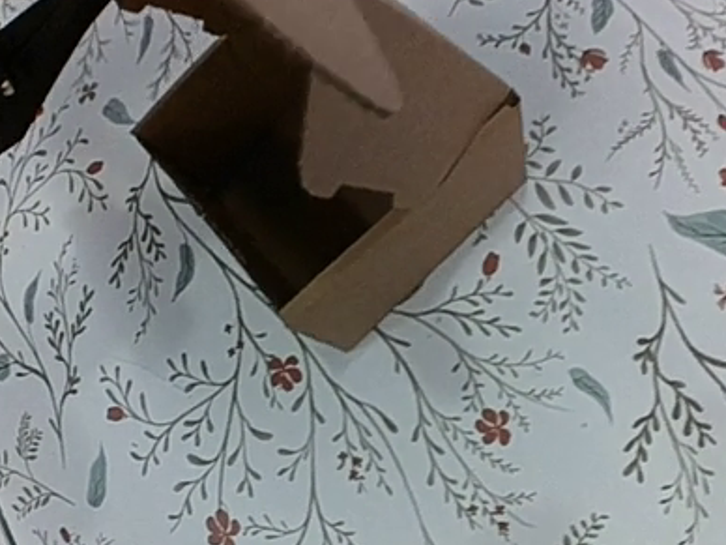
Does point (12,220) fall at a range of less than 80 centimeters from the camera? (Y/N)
Y

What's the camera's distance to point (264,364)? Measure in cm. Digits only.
26.4

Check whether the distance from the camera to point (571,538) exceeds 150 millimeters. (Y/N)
Y

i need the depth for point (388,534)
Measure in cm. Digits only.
23.1

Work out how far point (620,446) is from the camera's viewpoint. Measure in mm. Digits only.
212

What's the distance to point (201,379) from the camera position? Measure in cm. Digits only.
27.2

